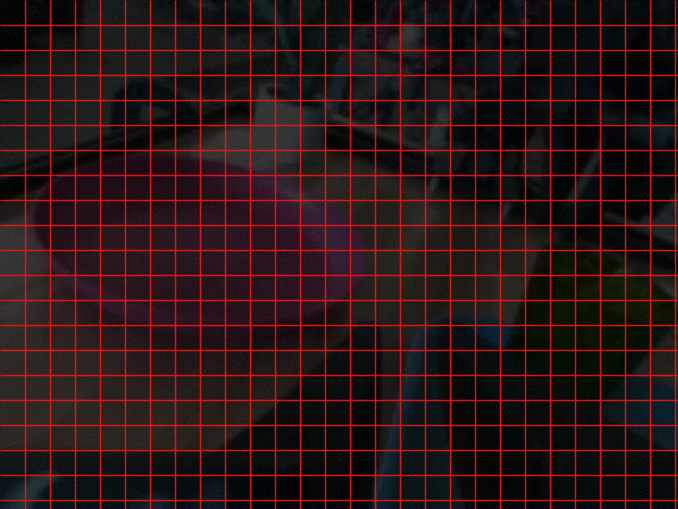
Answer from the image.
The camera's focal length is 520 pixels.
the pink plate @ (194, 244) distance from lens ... 44.2 cm
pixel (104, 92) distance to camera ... 325.0 cm
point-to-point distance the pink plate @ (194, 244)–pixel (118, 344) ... 13.0 cm
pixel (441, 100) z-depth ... 173.1 cm
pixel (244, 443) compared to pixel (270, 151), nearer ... pixel (244, 443)
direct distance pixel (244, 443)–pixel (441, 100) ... 178.8 cm
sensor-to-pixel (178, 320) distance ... 31.6 cm
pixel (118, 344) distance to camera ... 33.0 cm
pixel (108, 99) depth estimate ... 319.3 cm
